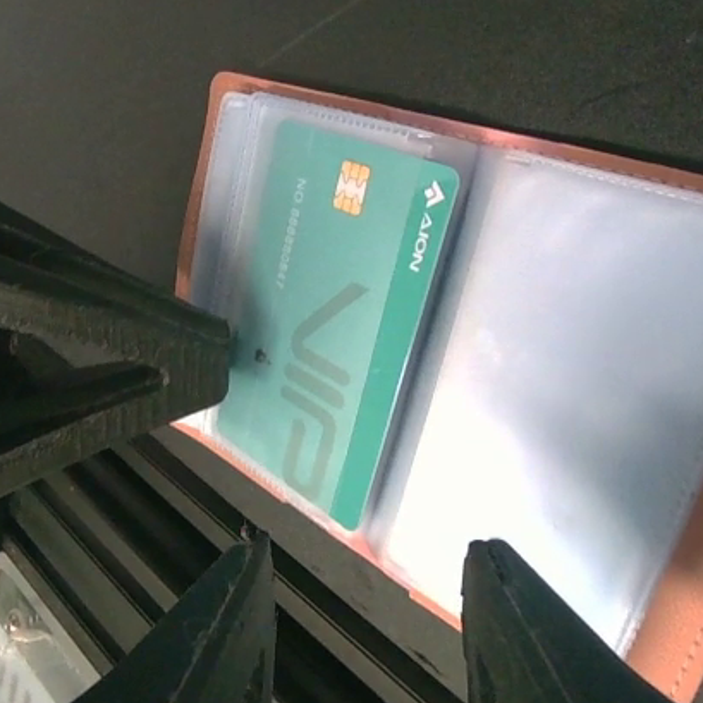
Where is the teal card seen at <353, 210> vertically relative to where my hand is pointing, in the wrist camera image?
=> Up 3.3 cm.
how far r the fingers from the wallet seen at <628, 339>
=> 5.9 cm.
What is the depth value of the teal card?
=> 14.9 cm.
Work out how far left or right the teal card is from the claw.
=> Left 0.3 cm.
